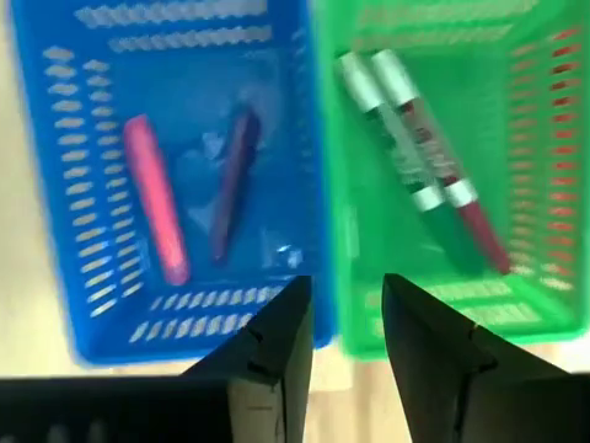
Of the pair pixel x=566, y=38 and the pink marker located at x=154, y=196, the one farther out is the pink marker located at x=154, y=196.
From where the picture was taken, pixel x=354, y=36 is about 181 mm away.
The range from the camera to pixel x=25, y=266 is 223 mm.
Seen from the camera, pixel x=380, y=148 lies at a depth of 212 mm.
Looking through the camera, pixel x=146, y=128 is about 205 mm away.
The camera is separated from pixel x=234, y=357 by 64 mm.
